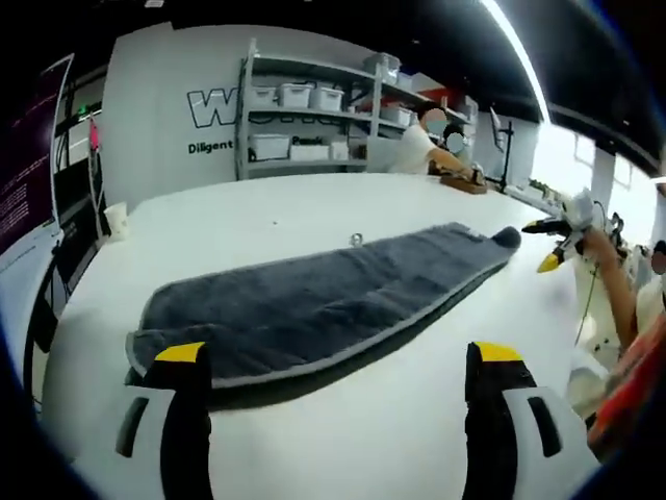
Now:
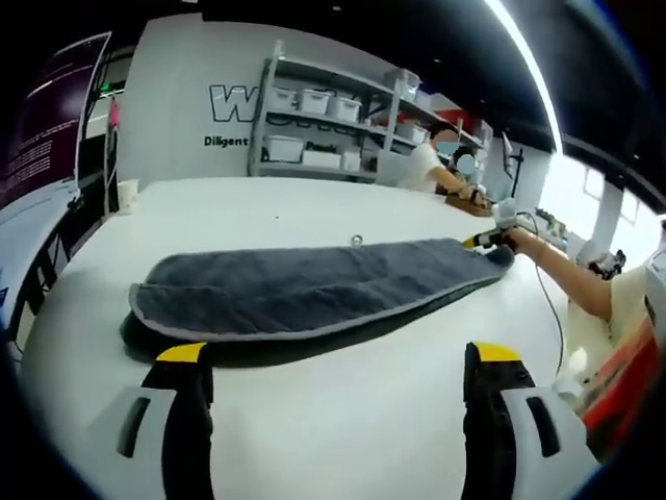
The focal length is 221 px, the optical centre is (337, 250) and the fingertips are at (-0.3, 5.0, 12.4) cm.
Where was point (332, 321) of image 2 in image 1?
[349, 343]
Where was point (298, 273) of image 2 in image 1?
[301, 287]
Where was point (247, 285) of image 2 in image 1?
[249, 312]
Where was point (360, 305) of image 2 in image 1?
[376, 320]
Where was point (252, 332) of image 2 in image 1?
[264, 373]
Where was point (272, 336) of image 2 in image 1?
[286, 374]
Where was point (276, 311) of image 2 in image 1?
[287, 342]
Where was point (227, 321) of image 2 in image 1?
[235, 363]
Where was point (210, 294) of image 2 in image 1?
[212, 332]
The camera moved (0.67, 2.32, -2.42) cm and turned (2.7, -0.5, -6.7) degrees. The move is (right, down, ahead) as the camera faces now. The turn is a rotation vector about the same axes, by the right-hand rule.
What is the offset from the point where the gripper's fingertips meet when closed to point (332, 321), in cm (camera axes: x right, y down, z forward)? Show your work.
In image 1: (349, 343)
Lens distortion: too large to triangulate
Depth ≈ 20.4 cm
Right of the camera ≈ -0.5 cm
Down from the camera ≈ 6.8 cm
From the fingertips = (right, down, depth) − fingertips = (-0.5, 6.8, 20.4) − (-0.3, 5.0, 12.4) = (-0.2, 1.8, 8.0) cm
If I closed now, would that point be between the fingertips? no
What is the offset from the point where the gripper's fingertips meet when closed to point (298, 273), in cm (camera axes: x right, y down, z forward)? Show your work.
In image 1: (301, 287)
Lens distortion: small
With the camera's turn undone = (301, 287) rotated by (-2.7, 0.5, 6.7) degrees = (298, 293)
Disparity in y = 293 − 273 = 20 px
Pixels from centre = 293 − 250 = 43 px
Depth = (focal length × move down − pixels from centre × move ahead) ÷ disparity = (221 × 2.32 − 43 × (-2.42)) ÷ 20 = (512.72 − (-104.06)) ÷ 20 = 616.78 ÷ 20 = 30.8 cm
Right of the camera = (x − centre x) × depth ÷ focal length = (298 − 337) × 30.8 ÷ 221 = -5.4 cm
Down from the camera = (y − centre y) × depth ÷ focal length = (273 − 250) × 30.8 ÷ 221 = 3.2 cm
From the fingertips = (right, down, depth) − fingertips = (-5.4, 3.2, 30.8) − (-0.3, 5.0, 12.4) = (-5.1, -1.8, 18.4) cm
If I closed now, would that point be between the fingertips? no
